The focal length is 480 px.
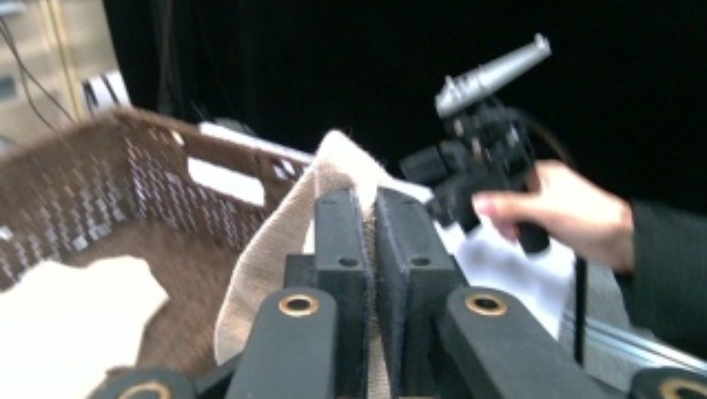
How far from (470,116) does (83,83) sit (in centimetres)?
163.2

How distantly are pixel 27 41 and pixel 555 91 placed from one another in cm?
149.1

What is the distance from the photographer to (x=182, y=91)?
157.0cm

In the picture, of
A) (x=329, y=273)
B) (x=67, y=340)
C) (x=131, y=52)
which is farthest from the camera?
(x=131, y=52)

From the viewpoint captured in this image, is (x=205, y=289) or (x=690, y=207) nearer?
(x=205, y=289)

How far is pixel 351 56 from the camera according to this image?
137.7 cm

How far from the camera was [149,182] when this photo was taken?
449 mm

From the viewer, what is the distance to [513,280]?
1.437 ft

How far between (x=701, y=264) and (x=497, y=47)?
91.8 centimetres

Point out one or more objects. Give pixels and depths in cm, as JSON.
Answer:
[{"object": "white sock", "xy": [54, 311], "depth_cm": 33.9}, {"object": "basket", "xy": [67, 187], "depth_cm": 40.0}]

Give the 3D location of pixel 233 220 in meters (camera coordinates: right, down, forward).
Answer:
(-0.106, 0.018, 0.416)

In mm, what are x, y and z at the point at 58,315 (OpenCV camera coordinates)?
(-218, 86, 337)

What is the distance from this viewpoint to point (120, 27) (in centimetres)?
148.1

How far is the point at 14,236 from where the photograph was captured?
36.7 cm

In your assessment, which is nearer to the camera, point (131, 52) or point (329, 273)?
point (329, 273)

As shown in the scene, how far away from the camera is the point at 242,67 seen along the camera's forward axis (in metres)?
1.616

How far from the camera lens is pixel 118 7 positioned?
1.440 m

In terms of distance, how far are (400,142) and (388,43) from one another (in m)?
0.281
